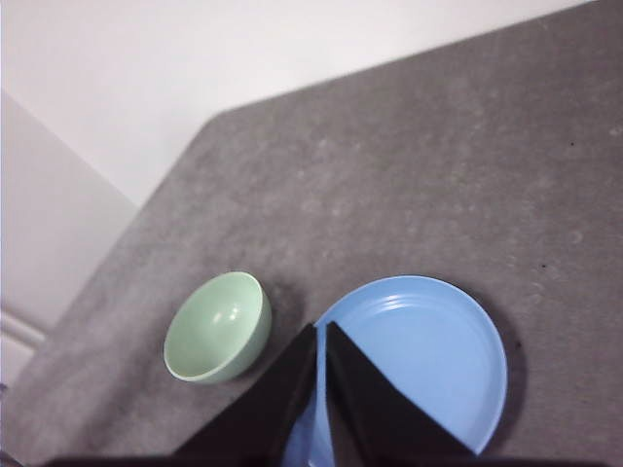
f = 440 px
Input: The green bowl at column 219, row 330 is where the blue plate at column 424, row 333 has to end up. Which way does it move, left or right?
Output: left
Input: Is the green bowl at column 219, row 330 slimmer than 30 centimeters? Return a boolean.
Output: True
